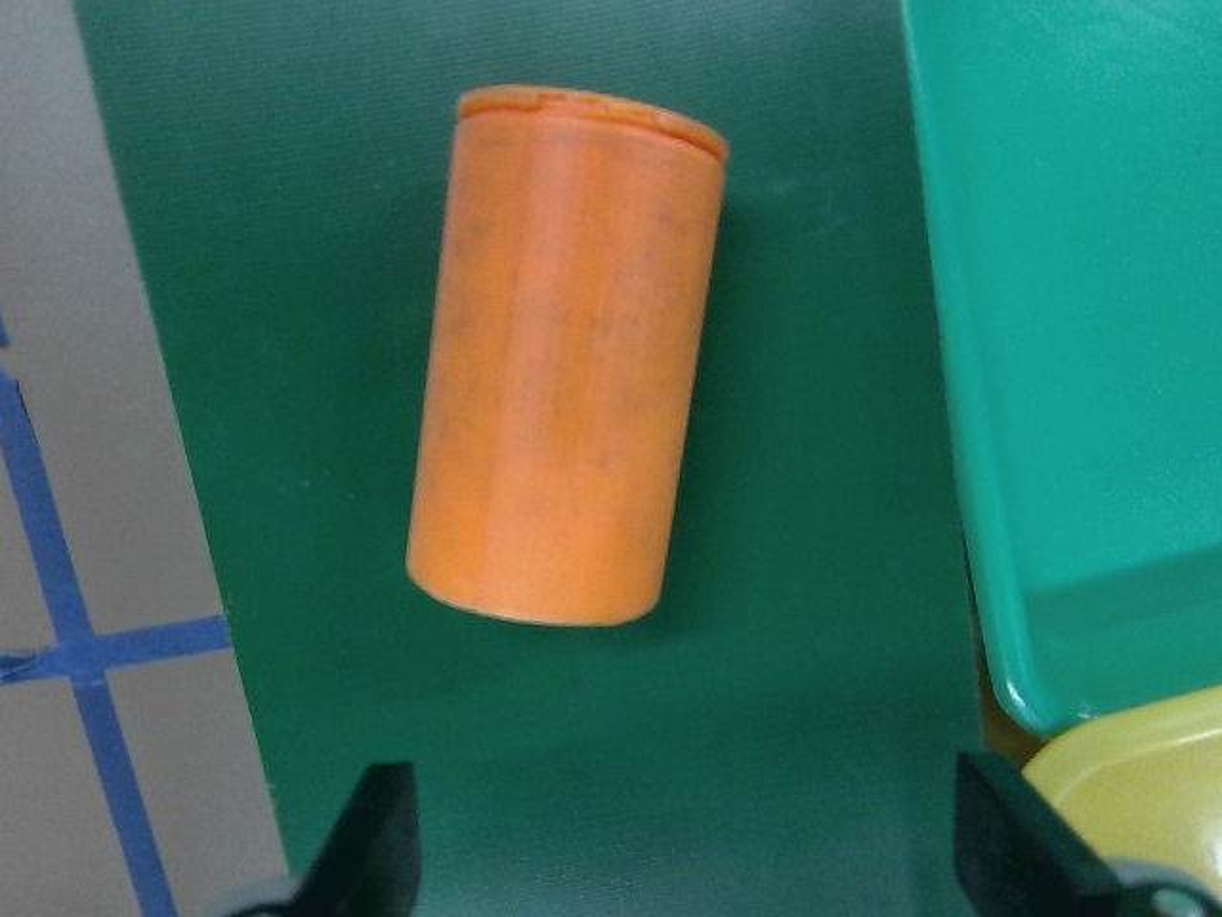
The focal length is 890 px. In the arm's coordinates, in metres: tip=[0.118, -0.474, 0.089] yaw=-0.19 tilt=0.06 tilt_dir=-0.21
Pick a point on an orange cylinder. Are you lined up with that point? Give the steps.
Orange cylinder: pixel (583, 205)
Where the gripper would land: (666, 727)
Gap right in the image ≈ -0.016 m
Gap up in the image ≈ 0.099 m
Image right, in the arm's axes = (cos(yaw), sin(yaw)) = (cos(-0.19), sin(-0.19)) = (0.982, -0.189)
Image up, in the arm's axes = (-sin(yaw), cos(yaw)) = (0.189, 0.982)
Move = gap right · image right + gap up · image up = -0.016 · (0.982, -0.189) + 0.099 · (0.189, 0.982) = (0.003, 0.100) m
Goal = tip + move = (0.118, -0.474) + (0.003, 0.100) = (0.121, -0.374) m
Distance to move = √(0.003² + 0.100²) = 0.100 m
Lined up (within 0.02 m)? 0.100 ≥ 0.02, so no
